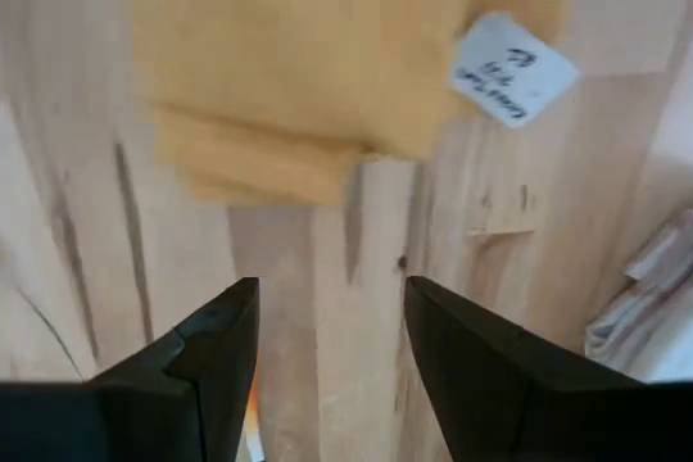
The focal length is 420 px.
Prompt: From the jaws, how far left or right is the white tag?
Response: Probably 3.3 in to the right.

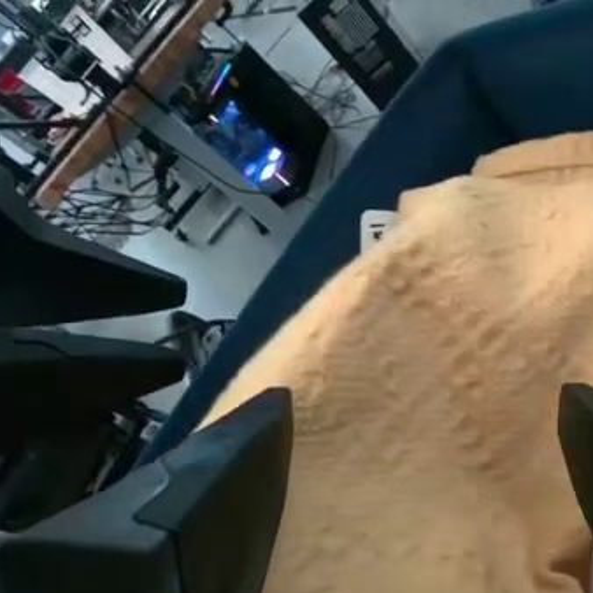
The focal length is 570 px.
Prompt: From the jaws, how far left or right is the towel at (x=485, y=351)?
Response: Probably 0.8 in to the right.

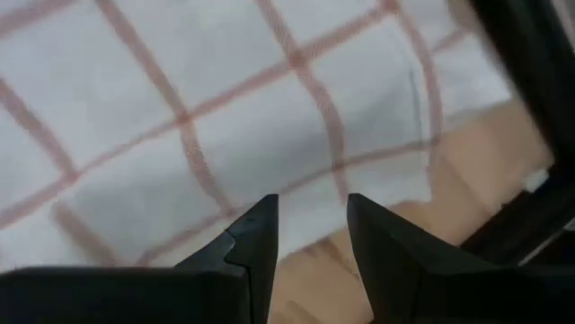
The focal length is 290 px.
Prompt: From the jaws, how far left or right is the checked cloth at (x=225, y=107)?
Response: Probably 1.7 in to the left.

